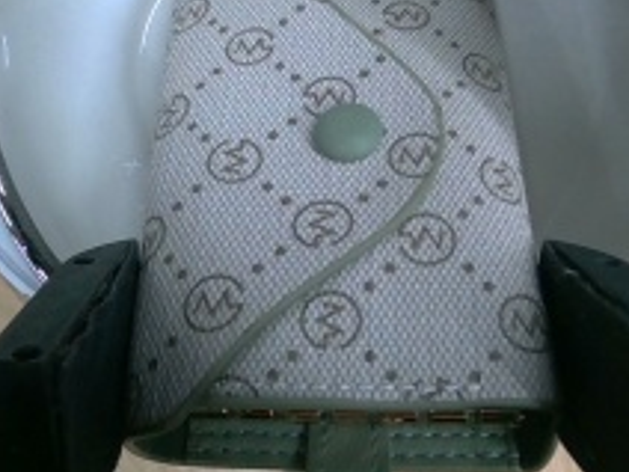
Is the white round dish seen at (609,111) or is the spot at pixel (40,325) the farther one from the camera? The white round dish seen at (609,111)
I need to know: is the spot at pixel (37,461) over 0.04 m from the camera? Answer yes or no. Yes
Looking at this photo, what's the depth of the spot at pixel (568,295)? About 8.4 cm
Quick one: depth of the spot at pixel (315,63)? About 10.2 cm
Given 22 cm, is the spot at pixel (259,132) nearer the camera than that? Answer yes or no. Yes
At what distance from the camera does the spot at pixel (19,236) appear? About 8.0 cm
